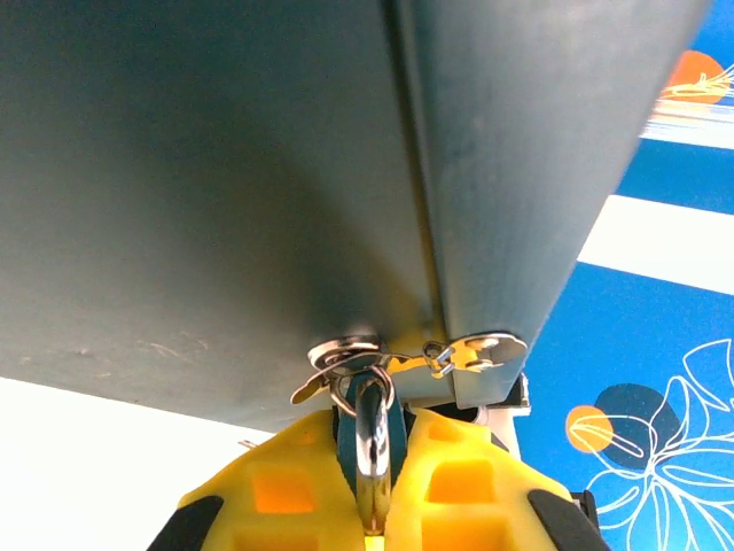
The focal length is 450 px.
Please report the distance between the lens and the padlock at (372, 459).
around 6.0cm
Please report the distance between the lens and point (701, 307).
around 61.7cm
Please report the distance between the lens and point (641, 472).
around 58.9cm
